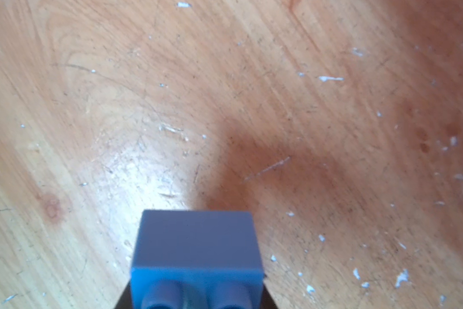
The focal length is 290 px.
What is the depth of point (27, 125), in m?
0.137
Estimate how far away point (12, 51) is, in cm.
13.3
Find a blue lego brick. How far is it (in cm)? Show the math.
Pixel: (196, 273)
Endpoints: (133, 300), (259, 300)
Apparent size = 259 - 133 = 126 px
True size ≈ 3.2 cm
Distance = focal length * true size / apparent size = 290 * 3.2 / 126 = 7.4 cm
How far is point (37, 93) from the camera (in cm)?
13.4
